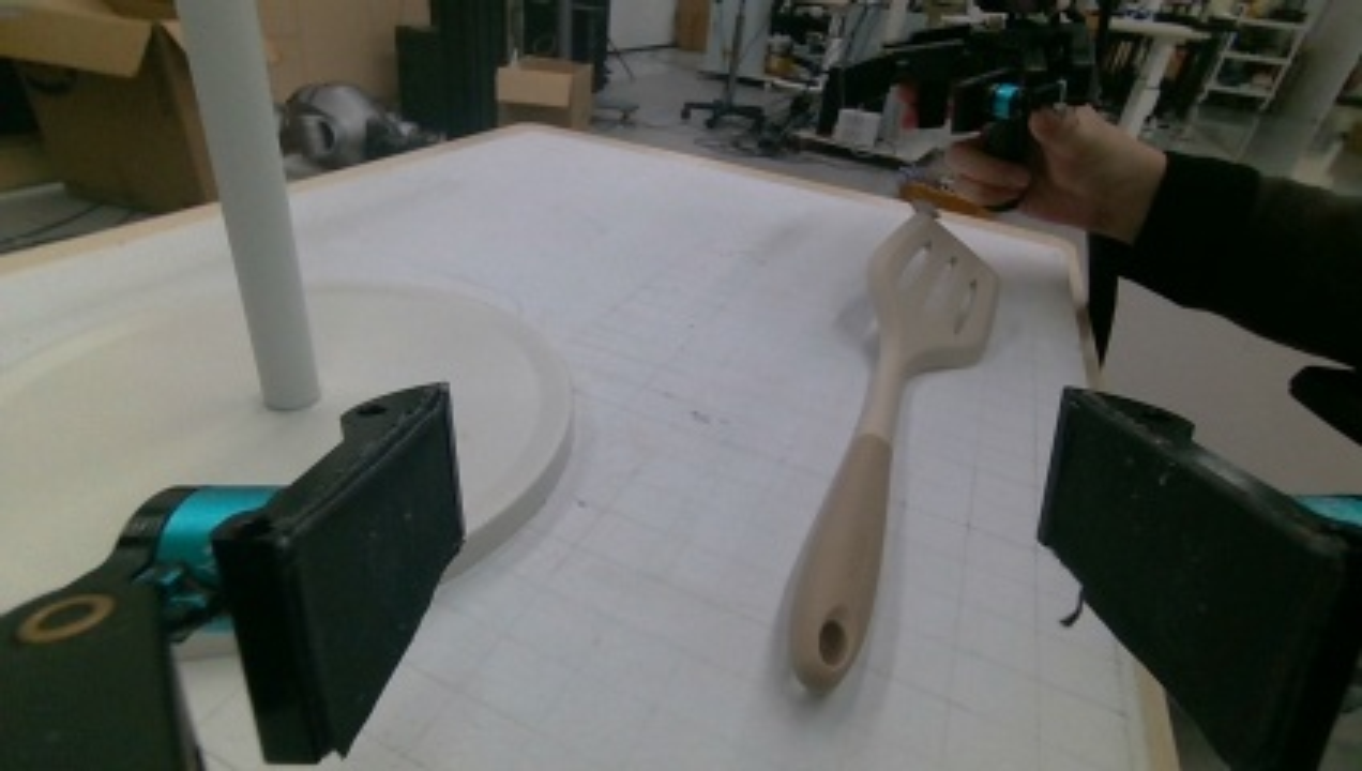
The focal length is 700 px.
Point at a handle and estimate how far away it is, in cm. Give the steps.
Location: (843, 550)
Edge pixels: (805, 555), (877, 569)
Size in the image = √((877 − 805)² + (569 − 555)²) = 73 px
Real size ≈ 2.2 cm
Depth = focal length × real size ÷ size in the image = 700 × 2.2 ÷ 73 = 21.1 cm
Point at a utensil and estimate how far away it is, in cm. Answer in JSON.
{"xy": [933, 284], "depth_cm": 38.1}
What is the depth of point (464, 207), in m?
0.48
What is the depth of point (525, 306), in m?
0.36
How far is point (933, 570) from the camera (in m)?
0.23
